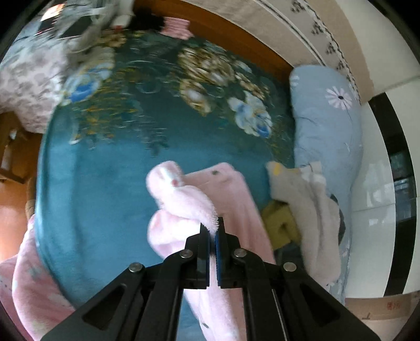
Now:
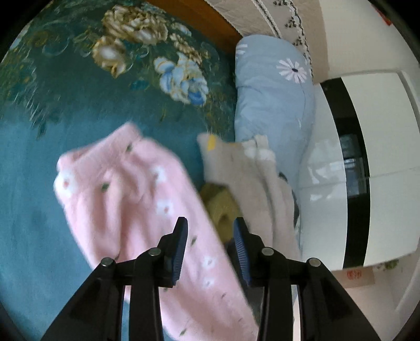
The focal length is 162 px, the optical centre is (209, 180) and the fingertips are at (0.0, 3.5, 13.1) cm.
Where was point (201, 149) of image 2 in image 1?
[269, 174]
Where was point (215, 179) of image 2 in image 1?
[278, 198]
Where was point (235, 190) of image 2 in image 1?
[293, 207]
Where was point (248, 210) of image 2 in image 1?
[302, 224]
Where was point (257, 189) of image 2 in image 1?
[310, 207]
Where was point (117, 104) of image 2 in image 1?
[208, 137]
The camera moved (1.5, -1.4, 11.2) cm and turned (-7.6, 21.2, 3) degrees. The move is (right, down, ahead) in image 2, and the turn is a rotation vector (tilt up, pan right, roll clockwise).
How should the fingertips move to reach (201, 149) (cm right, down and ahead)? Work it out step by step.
In image 1: (269, 174)
Lens distortion: small
Without the rotation = (269, 174) rotated by (7.6, -21.2, -3) degrees = (206, 152)
Shift in x = 206 - 201 = 5 px, too small to triangulate
Estimated depth: about 35.7 cm
Right of the camera = (x - centre x) * depth / focal length = (201 - 209) * 35.7 / 162 = -1.8 cm
Down from the camera = (y - centre y) * depth / focal length = (149 - 180) * 35.7 / 162 = -6.8 cm
Offset = (right, down, depth) - fingertips = (-1.8, -6.8, 35.7) - (0.0, 3.5, 13.1) = (-1.8, -10.3, 22.6) cm
Between the fingers? no
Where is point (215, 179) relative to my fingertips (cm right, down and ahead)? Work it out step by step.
In image 1: (278, 198)
Lens distortion: small
Without the rotation = (278, 198) rotated by (7.6, -21.2, -3) degrees = (214, 174)
Shift in y = 174 - 179 = -5 px, too small to triangulate
Estimated depth: about 33.1 cm
Right of the camera: about 1.2 cm
Down from the camera: about 0.0 cm
Offset = (right, down, depth) - fingertips = (1.2, 0.0, 33.1) - (0.0, 3.5, 13.1) = (1.2, -3.5, 20.0) cm
Between the fingers? no
